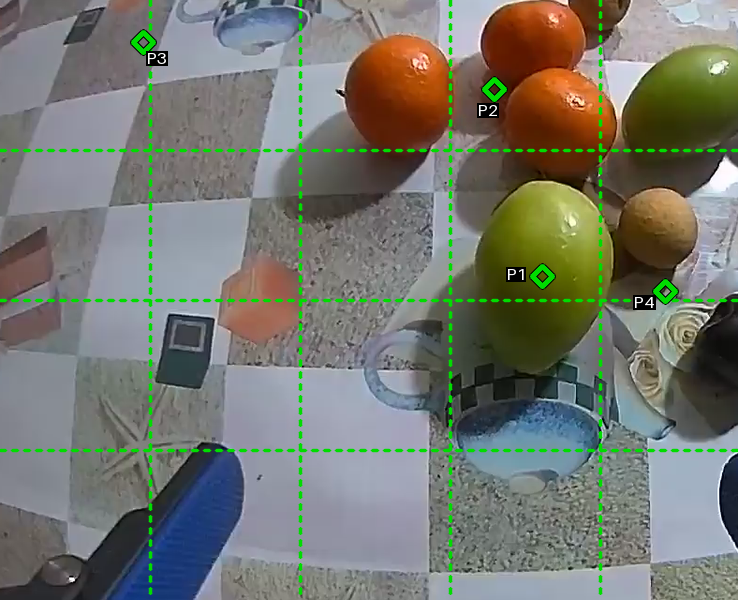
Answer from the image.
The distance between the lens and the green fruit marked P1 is 5.7 inches.
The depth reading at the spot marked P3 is 9.9 inches.
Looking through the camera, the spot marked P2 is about 8.1 inches away.
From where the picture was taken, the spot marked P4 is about 6.7 inches away.
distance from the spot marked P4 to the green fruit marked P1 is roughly 2.2 inches
